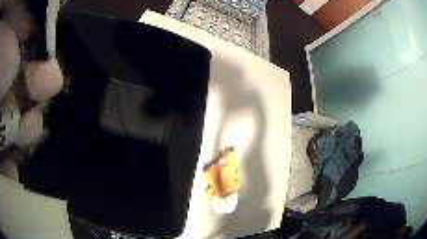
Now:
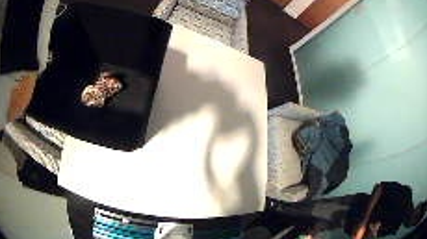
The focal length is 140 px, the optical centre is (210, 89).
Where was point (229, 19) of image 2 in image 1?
[248, 17]
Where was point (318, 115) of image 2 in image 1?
[334, 124]
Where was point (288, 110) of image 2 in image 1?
[306, 119]
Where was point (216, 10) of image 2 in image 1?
[234, 7]
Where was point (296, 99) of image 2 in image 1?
[311, 103]
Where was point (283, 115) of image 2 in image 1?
[299, 123]
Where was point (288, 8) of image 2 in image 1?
[304, 5]
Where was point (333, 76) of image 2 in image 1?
[349, 82]
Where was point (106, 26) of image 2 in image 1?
[113, 44]
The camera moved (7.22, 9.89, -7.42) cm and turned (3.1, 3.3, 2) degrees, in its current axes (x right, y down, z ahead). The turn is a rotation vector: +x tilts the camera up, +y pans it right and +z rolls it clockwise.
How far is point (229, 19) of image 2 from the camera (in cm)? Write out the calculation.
Same point in image 1: (248, 17)
Lens distortion: too large to triangulate
Estimated depth ≈ 135.8 cm
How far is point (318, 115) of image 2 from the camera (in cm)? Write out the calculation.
Same point in image 1: (334, 124)
Lens distortion: too large to triangulate
Estimated depth ≈ 121.1 cm
